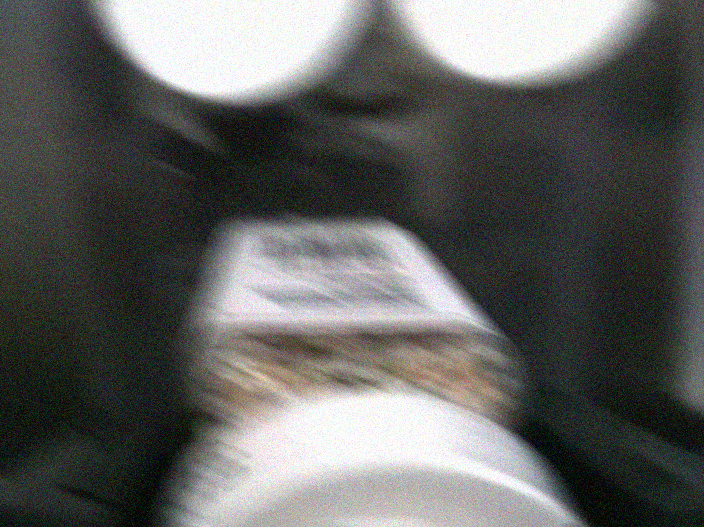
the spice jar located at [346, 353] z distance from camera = 8.2 cm
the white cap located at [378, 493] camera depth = 5.8 cm
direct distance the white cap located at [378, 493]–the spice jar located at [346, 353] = 2.6 cm
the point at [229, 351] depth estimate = 8.1 cm
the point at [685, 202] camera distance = 26.6 cm
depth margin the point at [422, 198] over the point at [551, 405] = 16.1 cm
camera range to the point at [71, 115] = 21.4 cm
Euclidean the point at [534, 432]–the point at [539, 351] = 19.9 cm
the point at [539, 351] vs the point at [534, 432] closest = the point at [534, 432]
